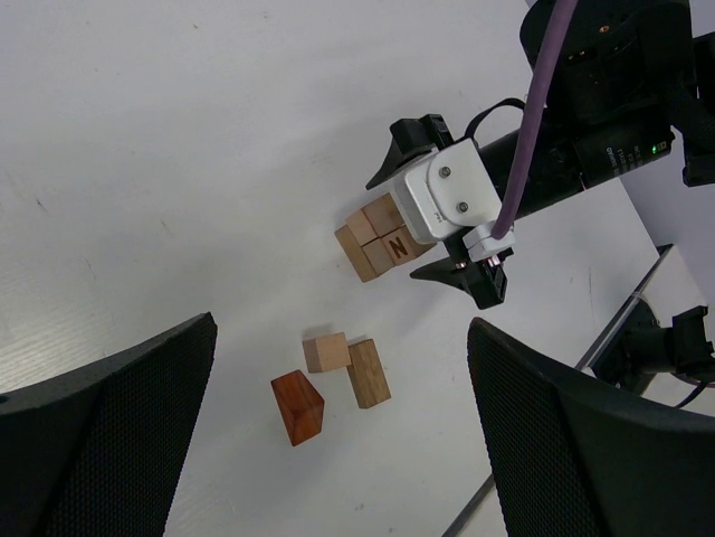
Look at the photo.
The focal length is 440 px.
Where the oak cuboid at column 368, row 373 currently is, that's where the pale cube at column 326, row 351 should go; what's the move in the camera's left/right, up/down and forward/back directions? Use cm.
3.7 right, 2.6 down, 3.2 forward
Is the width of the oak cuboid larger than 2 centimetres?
Yep.
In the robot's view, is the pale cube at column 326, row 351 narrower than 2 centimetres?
Nope.
